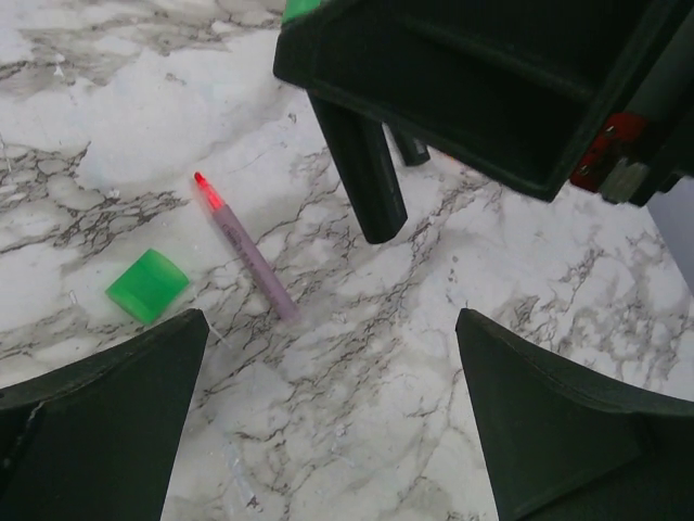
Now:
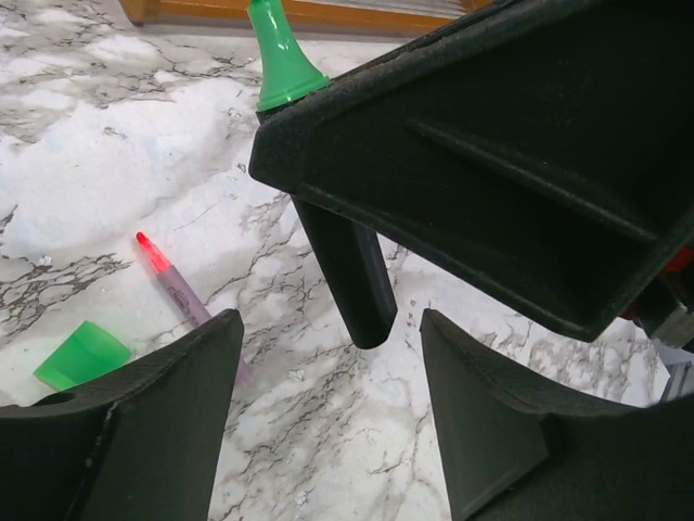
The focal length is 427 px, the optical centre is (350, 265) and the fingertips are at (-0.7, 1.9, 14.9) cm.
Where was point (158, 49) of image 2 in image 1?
[216, 0]
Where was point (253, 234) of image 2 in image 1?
[301, 182]
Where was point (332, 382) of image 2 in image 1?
[373, 327]
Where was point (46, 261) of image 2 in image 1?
[115, 193]
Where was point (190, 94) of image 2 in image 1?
[245, 45]
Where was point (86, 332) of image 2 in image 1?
[150, 260]
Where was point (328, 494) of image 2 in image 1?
[365, 430]
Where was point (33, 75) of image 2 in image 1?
[103, 22]
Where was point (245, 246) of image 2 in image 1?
[294, 193]
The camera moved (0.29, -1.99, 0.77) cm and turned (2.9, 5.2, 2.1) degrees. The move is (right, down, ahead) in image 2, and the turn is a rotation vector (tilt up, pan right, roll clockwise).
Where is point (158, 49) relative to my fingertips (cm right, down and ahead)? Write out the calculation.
Same point in image 1: (216, 0)
Lens distortion: small
Corrected for the turn = (216, 0) rotated by (-2.9, -5.2, -2.1) degrees = (167, 26)
Shift in y = 26 - 49 = -23 px
Pixels from centre = 26 - 265 = -239 px
Depth = (focal length * move down - pixels from centre * move ahead) / shift = (427 * (-1.99) - (-239) * 0.77) / (-23) = (-849.73 - (-184.03)) / (-23) = -665.7 / (-23) = 28.9 cm
Right of the camera ≈ -13.2 cm
Down from the camera ≈ -14.8 cm
Offset = (right, down, depth) - fingertips = (-13.2, -14.8, 28.9) - (-0.7, 1.9, 14.9) = (-12.5, -16.7, 14.0) cm
Between the fingers? no
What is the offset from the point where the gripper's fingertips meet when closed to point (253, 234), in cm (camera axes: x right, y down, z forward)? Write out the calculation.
Same point in image 1: (301, 182)
Lens distortion: small
Corrected for the turn = (301, 182) rotated by (-2.9, -5.2, -2.1) degrees = (259, 206)
Shift in y = 206 - 234 = -28 px
Pixels from centre = 206 - 265 = -59 px
Depth = (focal length * move down - pixels from centre * move ahead) / shift = (427 * (-1.99) - (-59) * 0.77) / (-28) = (-849.73 - (-45.43)) / (-28) = -804.3 / (-28) = 28.7 cm
Right of the camera = (x - centre x) * depth / focal length = (253 - 350) * 28.7 / 427 = -6.5 cm
Down from the camera = (y - centre y) * depth / focal length = (234 - 265) * 28.7 / 427 = -2.1 cm
Offset = (right, down, depth) - fingertips = (-6.5, -2.1, 28.7) - (-0.7, 1.9, 14.9) = (-5.8, -4.0, 13.8) cm
Between the fingers? no
